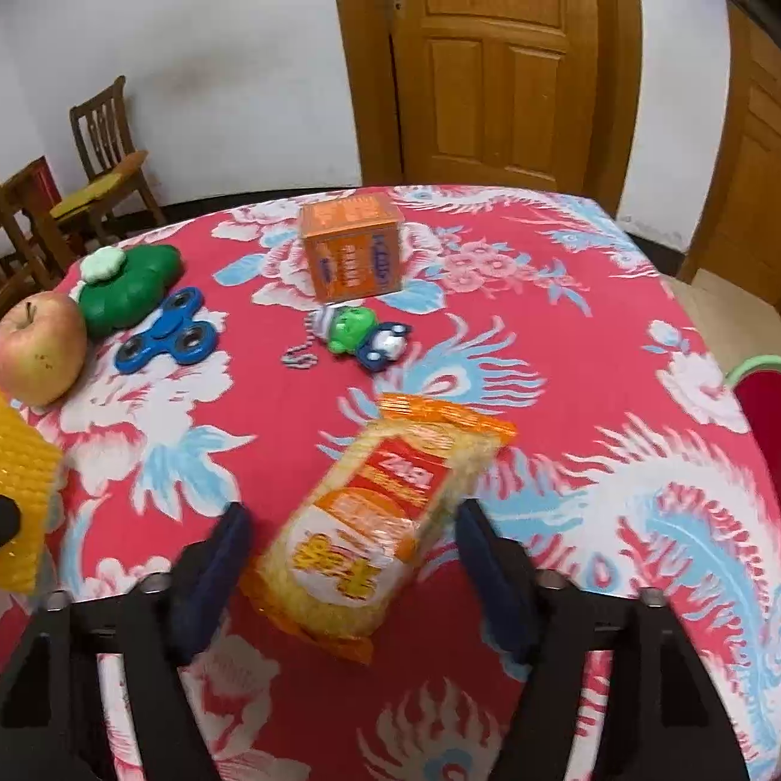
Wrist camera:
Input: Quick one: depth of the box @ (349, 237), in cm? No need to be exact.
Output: 17
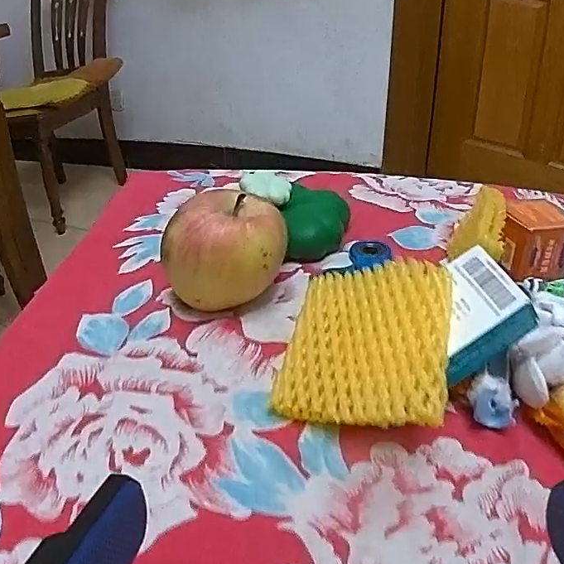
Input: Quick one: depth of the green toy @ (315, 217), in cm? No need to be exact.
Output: 35
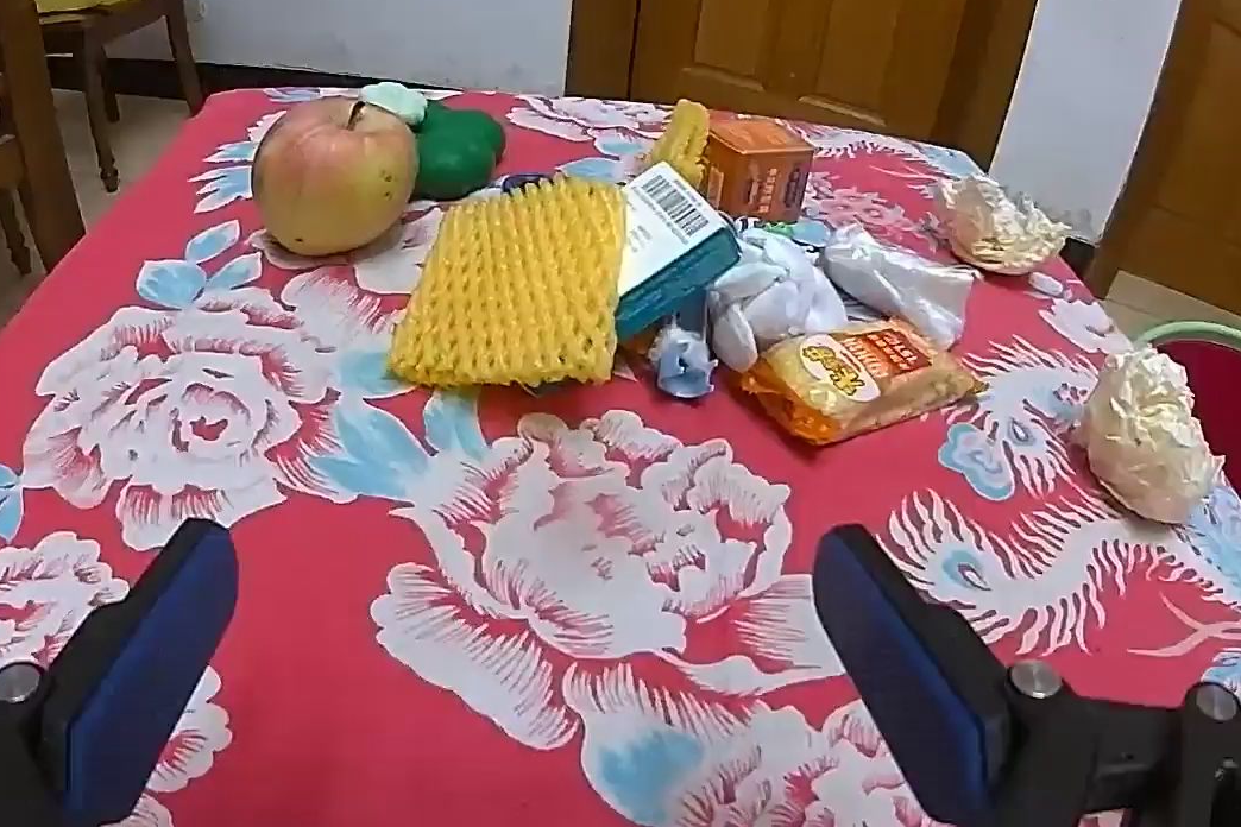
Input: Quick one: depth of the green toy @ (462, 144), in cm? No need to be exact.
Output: 37
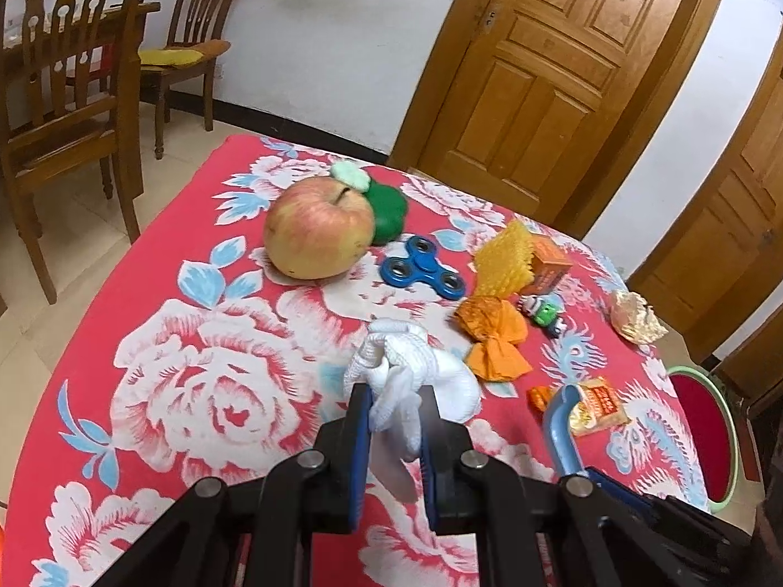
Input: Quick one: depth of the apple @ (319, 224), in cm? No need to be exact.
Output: 19
